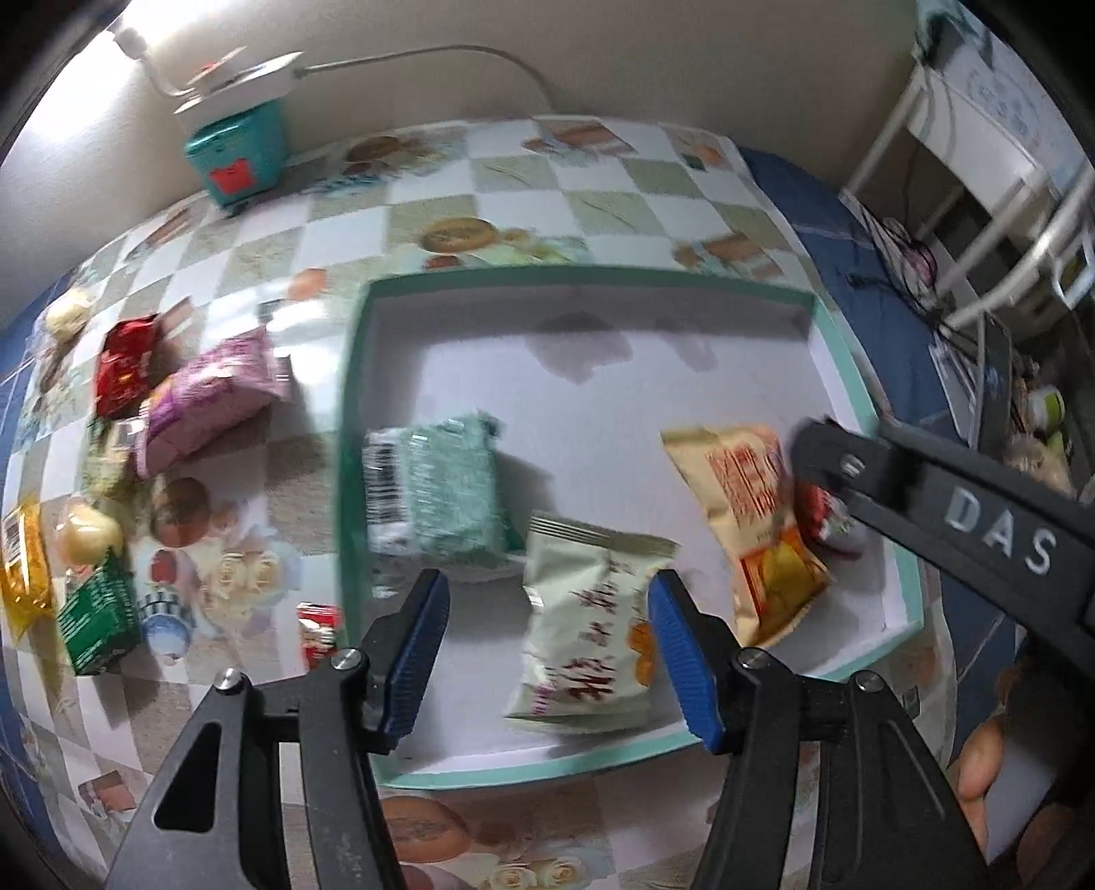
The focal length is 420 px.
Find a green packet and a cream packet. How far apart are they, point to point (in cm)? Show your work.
Green packet: at (438, 490), depth ≈ 15.5 cm
Cream packet: at (588, 629), depth ≈ 15.0 cm
Difference in the image plane ≈ 7.7 cm
Depth difference = 15.5 − 15.0 = 0.5 cm
Total distance = √(difference in the image plane² + depth difference²) = √(7.7² + 0.5²) = 7.7 cm
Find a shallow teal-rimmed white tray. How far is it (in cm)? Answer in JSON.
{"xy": [588, 273], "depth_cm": 21.0}
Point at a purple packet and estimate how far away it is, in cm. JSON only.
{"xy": [204, 401], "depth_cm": 15.0}
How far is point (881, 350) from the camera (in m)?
0.27
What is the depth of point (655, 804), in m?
0.14
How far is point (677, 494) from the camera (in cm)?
19.6
